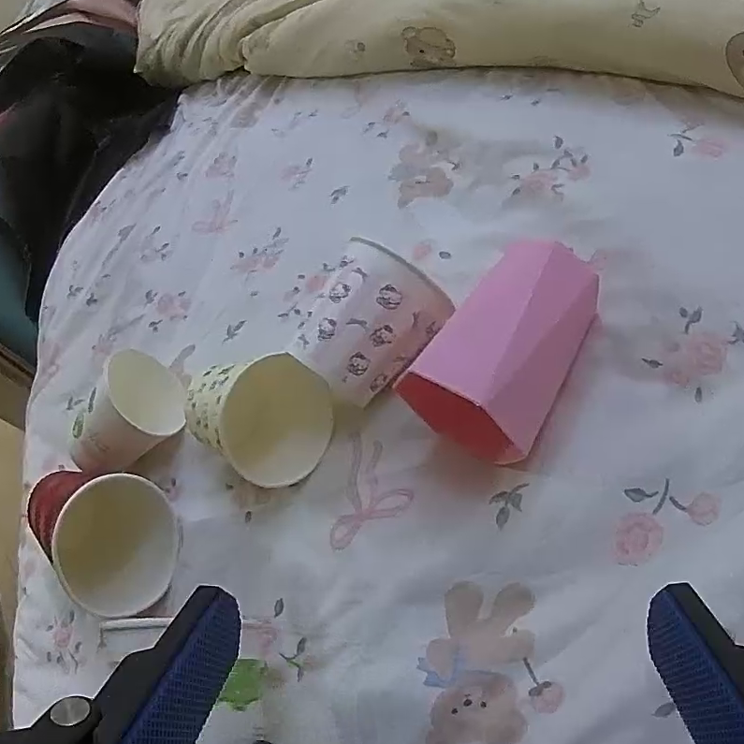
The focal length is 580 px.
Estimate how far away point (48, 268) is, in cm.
59.6
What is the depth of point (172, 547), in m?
0.323
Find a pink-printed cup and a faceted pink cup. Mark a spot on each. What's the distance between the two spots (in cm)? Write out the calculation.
Pink-printed cup: pixel (372, 335), depth ≈ 27.3 cm
Faceted pink cup: pixel (505, 359), depth ≈ 22.8 cm
Offset across the image ≈ 6.2 cm
Depth offset = 27.3 - 22.8 = 4.5 cm
Total distance = √(offset across the image² + depth offset²) = √(6.2² + 4.5²) = 7.7 cm
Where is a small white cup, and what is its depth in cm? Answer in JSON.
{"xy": [129, 409], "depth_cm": 32.8}
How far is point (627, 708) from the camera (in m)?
0.188
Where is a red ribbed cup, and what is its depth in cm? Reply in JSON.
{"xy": [105, 538], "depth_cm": 29.2}
